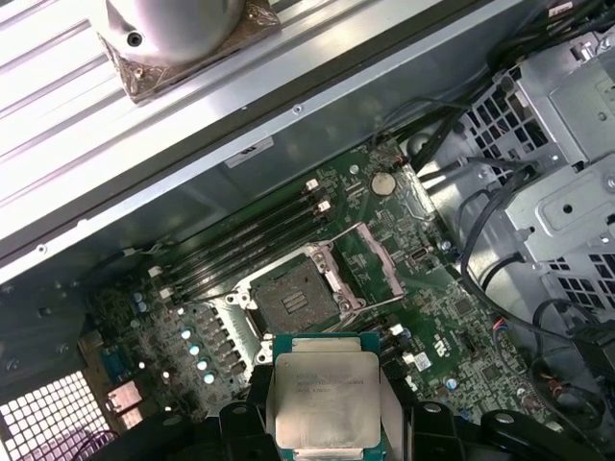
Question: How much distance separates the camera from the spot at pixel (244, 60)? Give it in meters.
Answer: roughly 0.357 meters

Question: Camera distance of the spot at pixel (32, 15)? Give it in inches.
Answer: roughly 14.2 inches

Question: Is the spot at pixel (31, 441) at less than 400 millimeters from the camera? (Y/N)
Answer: Y

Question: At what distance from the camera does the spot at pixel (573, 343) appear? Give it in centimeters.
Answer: roughly 27.0 centimeters

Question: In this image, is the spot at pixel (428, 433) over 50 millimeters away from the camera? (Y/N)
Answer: Y

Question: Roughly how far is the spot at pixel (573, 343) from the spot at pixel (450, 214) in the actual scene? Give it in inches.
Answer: roughly 5.2 inches

